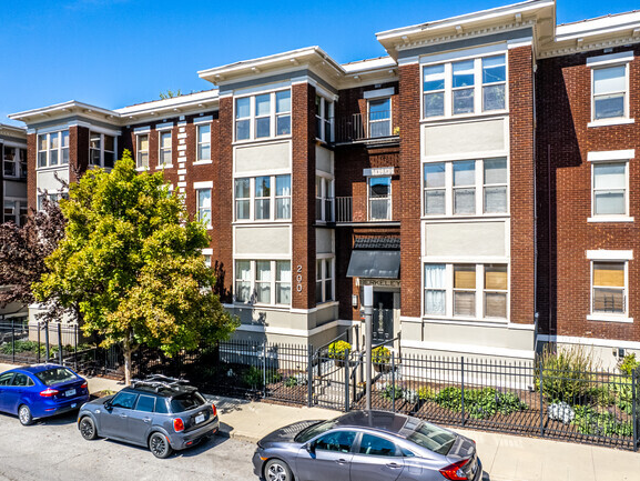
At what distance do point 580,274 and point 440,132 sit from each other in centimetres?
670

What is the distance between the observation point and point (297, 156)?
719 inches

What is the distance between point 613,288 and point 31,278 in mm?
20036

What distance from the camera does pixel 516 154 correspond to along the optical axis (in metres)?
15.1

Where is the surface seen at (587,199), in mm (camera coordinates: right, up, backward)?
(8924, 1370, -16437)

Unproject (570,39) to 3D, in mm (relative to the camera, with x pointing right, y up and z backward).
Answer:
(8256, 6614, -16211)

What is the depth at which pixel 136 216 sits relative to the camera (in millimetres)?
14733

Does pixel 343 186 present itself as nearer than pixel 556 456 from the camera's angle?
No

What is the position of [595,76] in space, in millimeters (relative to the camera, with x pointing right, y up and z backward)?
(9165, 5471, -16408)

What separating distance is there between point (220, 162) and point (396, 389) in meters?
11.3

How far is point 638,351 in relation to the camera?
15566 millimetres

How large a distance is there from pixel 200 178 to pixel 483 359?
14.7m

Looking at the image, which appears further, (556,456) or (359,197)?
(359,197)

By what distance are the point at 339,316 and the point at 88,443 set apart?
10.8 m

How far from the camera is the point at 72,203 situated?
14565 millimetres

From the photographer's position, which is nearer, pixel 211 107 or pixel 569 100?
pixel 569 100

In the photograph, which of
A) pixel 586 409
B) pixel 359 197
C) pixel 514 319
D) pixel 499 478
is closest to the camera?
pixel 499 478

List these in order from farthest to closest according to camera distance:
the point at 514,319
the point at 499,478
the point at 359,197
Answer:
the point at 359,197
the point at 514,319
the point at 499,478

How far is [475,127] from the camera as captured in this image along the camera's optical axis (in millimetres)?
15661

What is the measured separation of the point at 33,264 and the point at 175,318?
7.49 metres

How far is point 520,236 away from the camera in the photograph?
49.3 feet

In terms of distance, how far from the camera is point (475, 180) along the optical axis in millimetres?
15724

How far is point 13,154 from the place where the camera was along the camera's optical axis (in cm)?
2799
